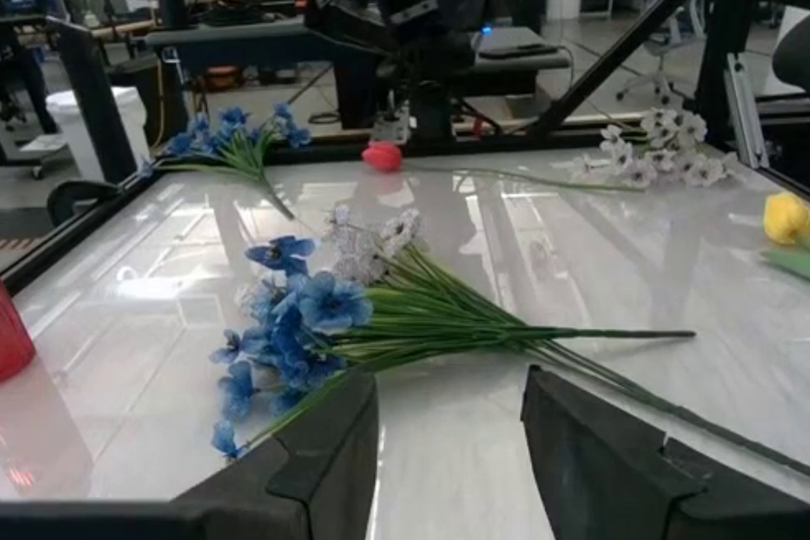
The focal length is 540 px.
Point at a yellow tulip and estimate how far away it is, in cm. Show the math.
Pixel: (789, 224)
Endpoints: (788, 193), (788, 244)
Apparent span = 244 - 193 = 51 px
Physical span ≈ 4.3 cm
Distance = focal length × physical span / apparent span = 540 × 4.3 / 51 = 45.5 cm
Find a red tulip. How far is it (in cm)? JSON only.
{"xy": [384, 155], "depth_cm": 65.1}
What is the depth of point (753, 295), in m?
0.374
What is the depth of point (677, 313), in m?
0.363
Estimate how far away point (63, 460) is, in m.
0.285
